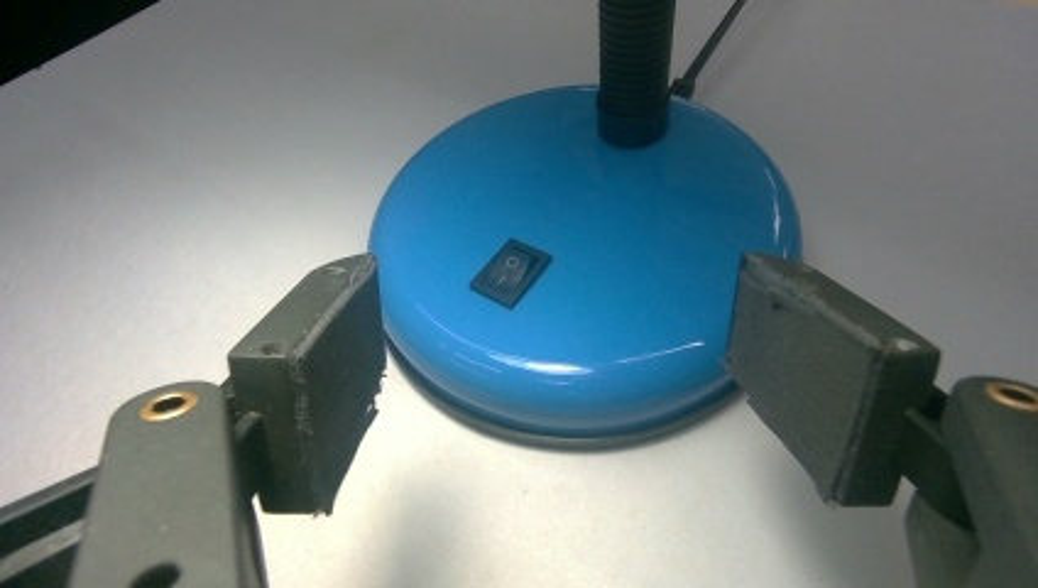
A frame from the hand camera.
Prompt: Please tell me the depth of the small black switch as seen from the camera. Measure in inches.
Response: around 6.0 in

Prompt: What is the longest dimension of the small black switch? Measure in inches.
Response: around 0.7 in

